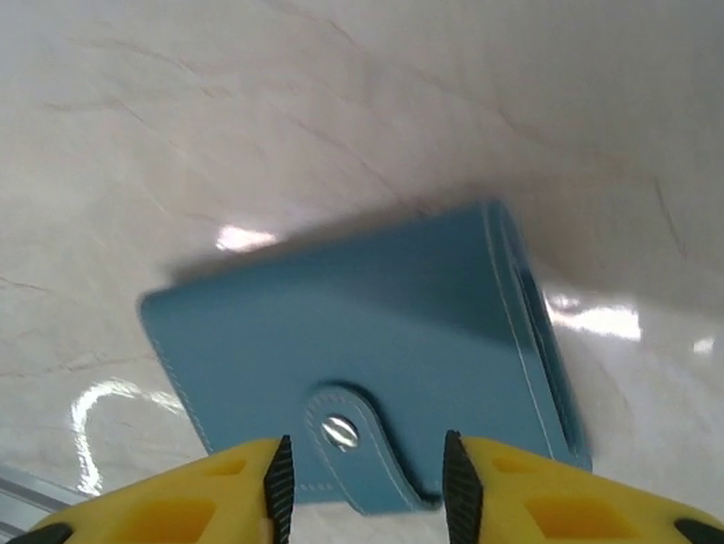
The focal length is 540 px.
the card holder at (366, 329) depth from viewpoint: 13 cm
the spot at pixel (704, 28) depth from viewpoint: 10 cm
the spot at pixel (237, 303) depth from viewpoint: 14 cm
